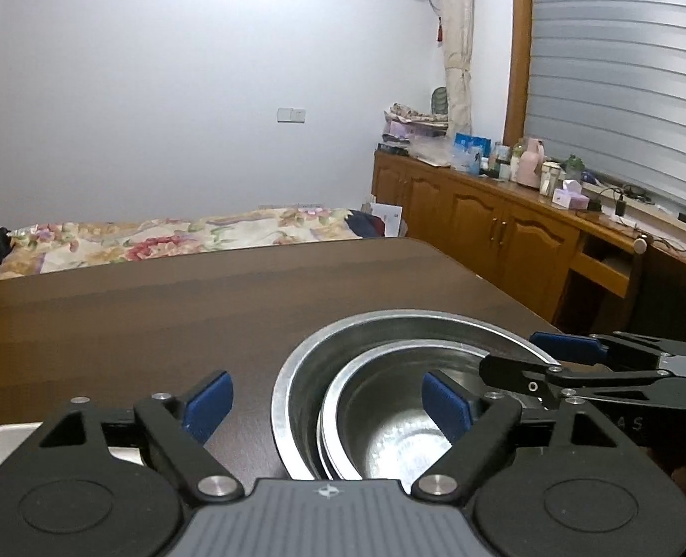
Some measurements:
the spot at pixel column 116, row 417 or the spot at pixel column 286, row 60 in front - the spot at pixel column 116, row 417
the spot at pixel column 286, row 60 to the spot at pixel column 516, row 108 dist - 4.3 feet
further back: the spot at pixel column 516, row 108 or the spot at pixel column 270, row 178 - the spot at pixel column 270, row 178
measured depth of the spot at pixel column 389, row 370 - 0.7 feet
